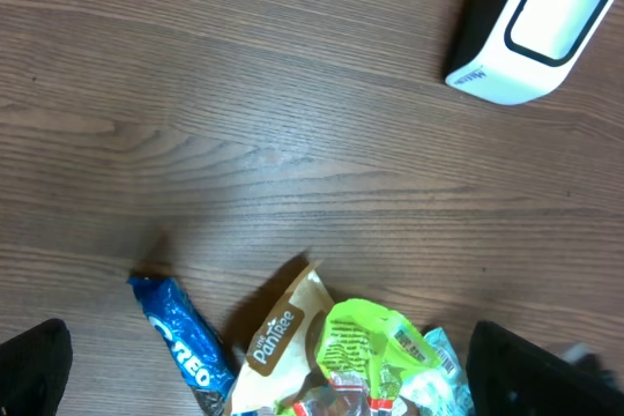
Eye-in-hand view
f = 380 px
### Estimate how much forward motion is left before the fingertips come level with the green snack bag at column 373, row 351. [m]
0.155 metres along the approach axis.

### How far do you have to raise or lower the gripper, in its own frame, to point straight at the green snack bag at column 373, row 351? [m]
It's 0.170 metres down in the gripper's frame.

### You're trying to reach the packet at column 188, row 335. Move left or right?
Hmm, left.

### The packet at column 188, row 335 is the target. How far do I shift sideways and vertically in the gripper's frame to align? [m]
You'd move 0.065 metres left and 0.171 metres down.

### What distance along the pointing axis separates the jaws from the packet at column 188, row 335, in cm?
17.4 centimetres along the approach axis.

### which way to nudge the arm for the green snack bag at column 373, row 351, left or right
Pretty sure it's right.

